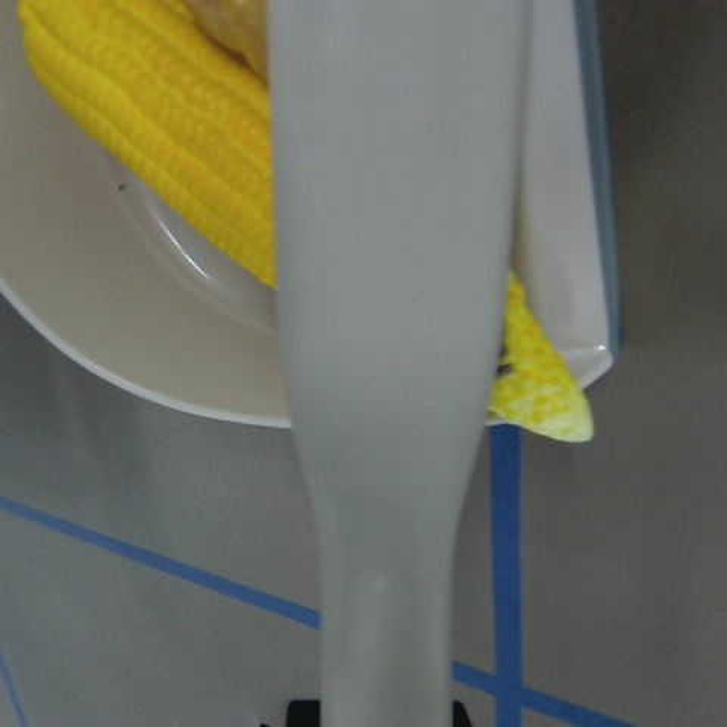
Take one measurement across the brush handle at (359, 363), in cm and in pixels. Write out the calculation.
Real size ≈ 3.2 cm
Opposite edges: (283, 363), (496, 363)
Size in pixels = 496 - 283 = 213 px
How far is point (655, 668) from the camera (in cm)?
22.5
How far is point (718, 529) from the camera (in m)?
0.197
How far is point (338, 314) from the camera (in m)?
0.100
